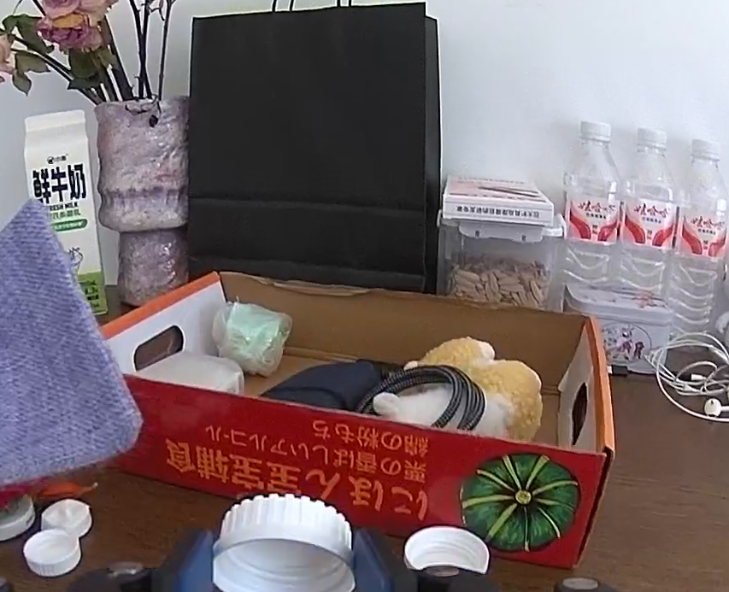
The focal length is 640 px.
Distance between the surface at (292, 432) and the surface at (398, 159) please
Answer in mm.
347 mm
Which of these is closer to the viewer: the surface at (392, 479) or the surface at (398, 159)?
The surface at (392, 479)
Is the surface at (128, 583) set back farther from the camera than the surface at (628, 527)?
Nope
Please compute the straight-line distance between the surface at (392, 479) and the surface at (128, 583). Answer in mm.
237 mm
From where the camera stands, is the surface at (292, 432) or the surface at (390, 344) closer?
The surface at (292, 432)
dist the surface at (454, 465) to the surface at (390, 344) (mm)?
245 mm
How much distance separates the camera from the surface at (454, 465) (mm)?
299 mm
